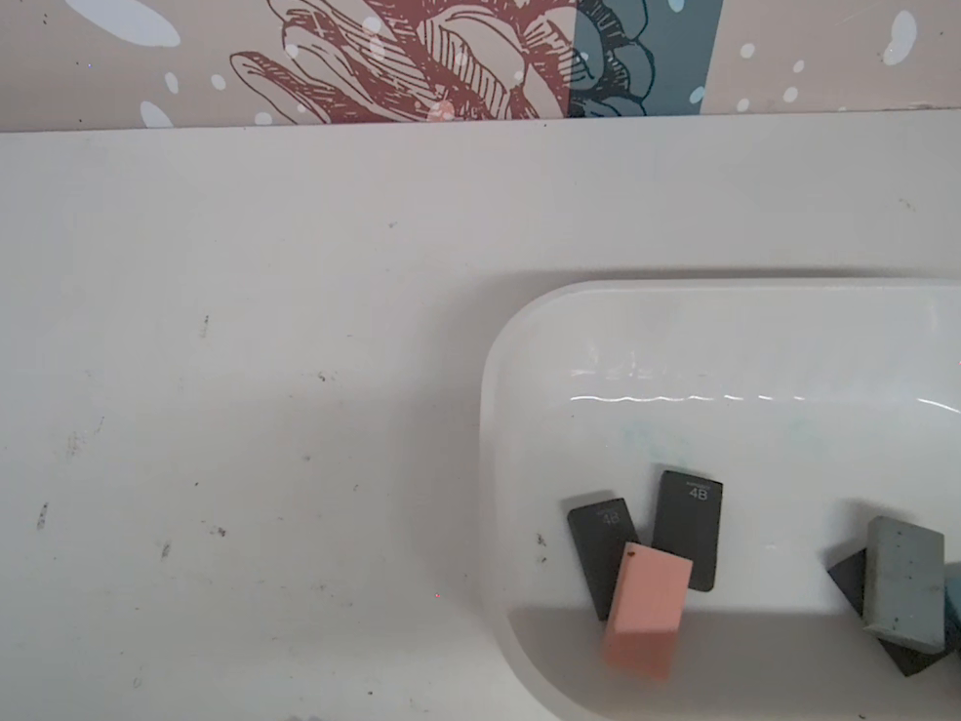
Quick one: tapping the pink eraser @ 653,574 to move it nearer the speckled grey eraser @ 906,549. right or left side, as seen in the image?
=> Left
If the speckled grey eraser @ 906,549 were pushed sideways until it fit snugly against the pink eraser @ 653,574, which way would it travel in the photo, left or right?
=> Left
